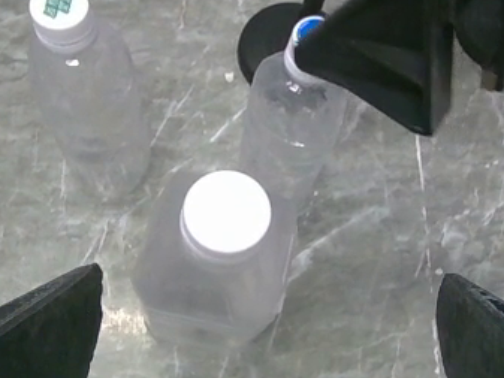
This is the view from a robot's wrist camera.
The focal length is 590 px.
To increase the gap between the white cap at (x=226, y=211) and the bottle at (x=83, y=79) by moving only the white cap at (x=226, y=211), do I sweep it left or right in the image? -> right
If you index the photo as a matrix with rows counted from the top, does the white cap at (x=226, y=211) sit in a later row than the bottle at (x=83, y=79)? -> yes
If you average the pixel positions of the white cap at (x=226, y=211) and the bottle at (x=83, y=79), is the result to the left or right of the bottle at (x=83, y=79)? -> right
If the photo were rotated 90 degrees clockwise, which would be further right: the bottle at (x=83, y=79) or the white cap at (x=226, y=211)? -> the bottle
